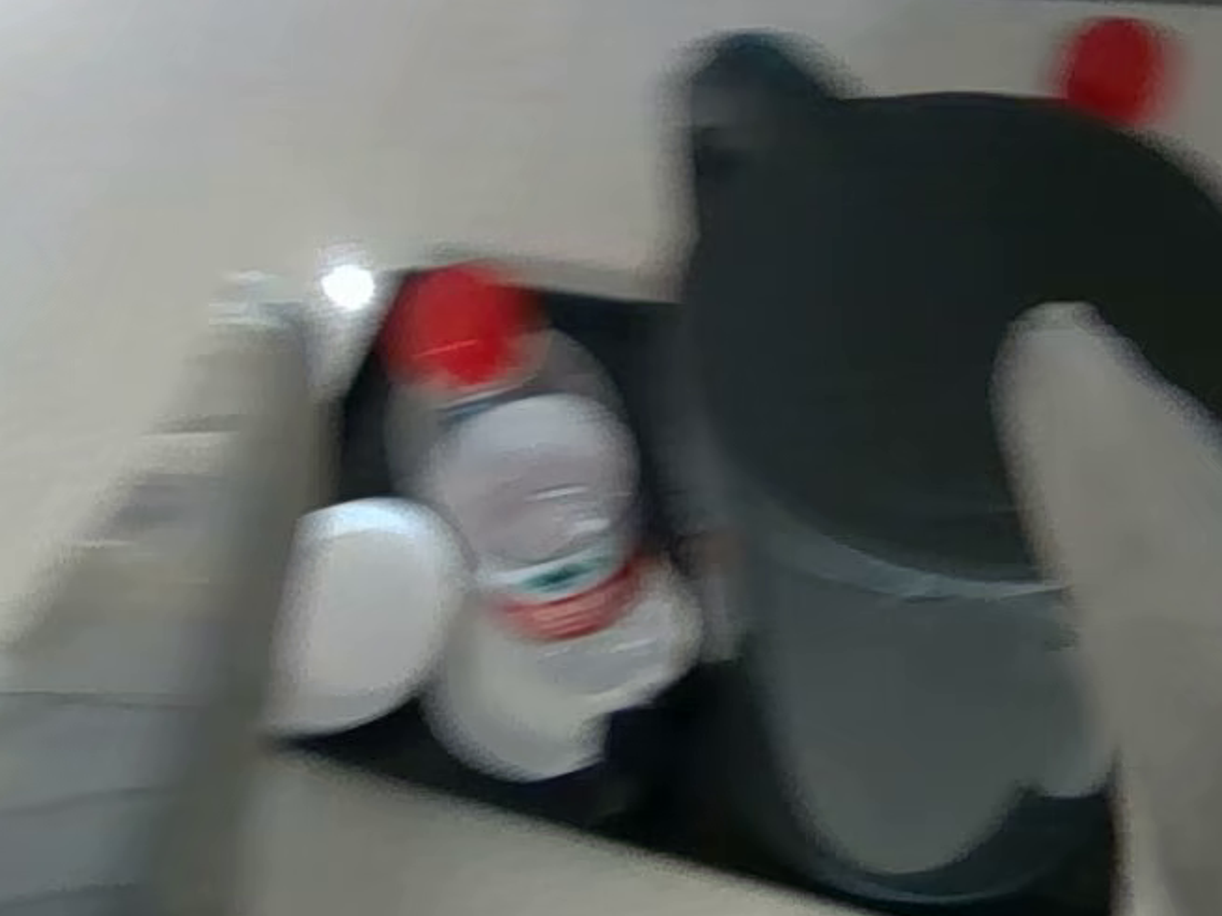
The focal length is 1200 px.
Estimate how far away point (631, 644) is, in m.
0.44
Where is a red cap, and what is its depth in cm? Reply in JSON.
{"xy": [1116, 68], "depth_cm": 54.9}
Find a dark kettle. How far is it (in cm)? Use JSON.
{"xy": [959, 318], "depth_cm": 22.3}
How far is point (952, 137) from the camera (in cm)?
24.4
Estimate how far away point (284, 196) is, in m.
0.62
